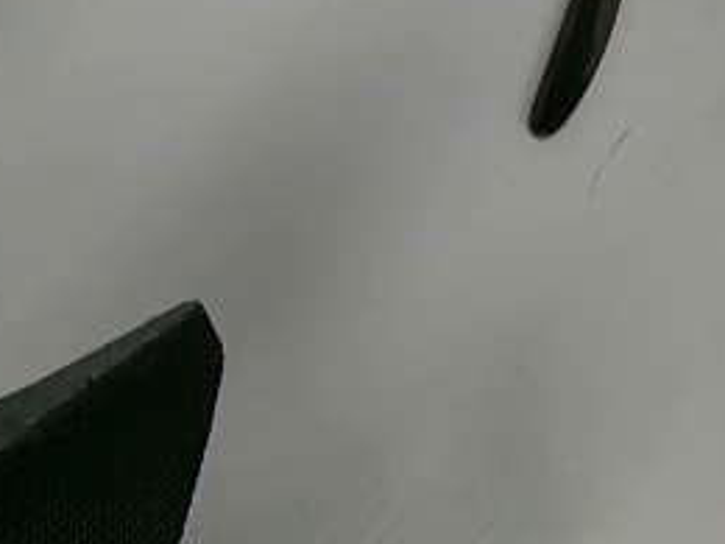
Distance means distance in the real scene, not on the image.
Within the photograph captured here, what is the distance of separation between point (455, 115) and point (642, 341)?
3.83 inches

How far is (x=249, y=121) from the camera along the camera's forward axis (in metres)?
0.363

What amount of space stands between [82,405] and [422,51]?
10.65 inches

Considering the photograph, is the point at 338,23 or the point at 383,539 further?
the point at 338,23

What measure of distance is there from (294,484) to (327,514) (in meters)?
0.014

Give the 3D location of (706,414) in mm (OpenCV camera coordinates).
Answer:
(112, 47, 346)

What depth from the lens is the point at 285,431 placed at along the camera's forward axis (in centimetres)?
34.7

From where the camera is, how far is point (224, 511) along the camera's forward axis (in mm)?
343

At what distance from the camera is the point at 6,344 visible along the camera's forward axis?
0.352 m

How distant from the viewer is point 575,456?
13.55 inches

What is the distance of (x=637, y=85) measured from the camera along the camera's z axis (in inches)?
14.33

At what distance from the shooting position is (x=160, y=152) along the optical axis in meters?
0.361

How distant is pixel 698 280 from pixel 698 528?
80 millimetres

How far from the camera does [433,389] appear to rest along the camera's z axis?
0.348 meters

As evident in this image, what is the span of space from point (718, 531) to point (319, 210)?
16.4cm

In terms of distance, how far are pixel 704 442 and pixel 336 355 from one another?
121 mm

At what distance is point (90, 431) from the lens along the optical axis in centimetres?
11.5

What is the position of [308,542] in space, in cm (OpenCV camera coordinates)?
(-1.5, 8.1, 34.1)

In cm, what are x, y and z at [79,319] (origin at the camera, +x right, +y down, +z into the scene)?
(-8.5, 1.4, 35.3)
